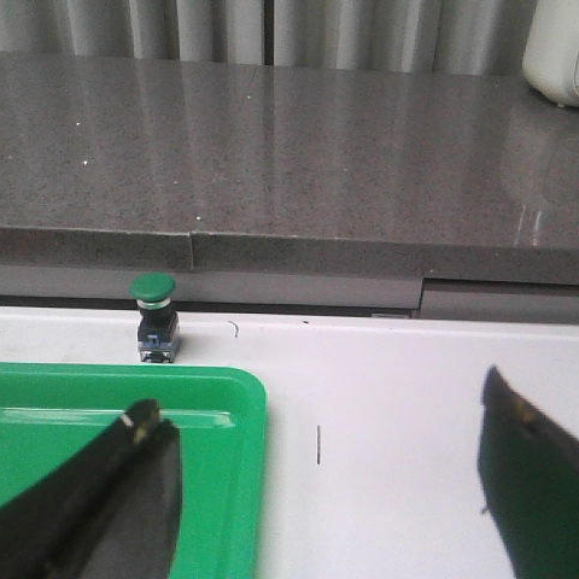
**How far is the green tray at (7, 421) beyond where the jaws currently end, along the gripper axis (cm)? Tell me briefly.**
Looks like 30.1 cm.

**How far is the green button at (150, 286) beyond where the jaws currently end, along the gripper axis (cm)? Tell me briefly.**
Looks like 37.6 cm.

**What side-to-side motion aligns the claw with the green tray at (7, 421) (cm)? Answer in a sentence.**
I'd say 24.6 cm to the left.

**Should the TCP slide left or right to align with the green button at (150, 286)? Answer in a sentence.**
Pretty sure it's left.

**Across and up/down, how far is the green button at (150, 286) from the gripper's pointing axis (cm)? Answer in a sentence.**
Move 14.6 cm to the left and 11.7 cm down.

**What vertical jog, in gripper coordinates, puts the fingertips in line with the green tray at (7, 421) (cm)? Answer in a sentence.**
In the gripper's frame, the vertical correction needed to align with the green tray at (7, 421) is 20.2 cm down.

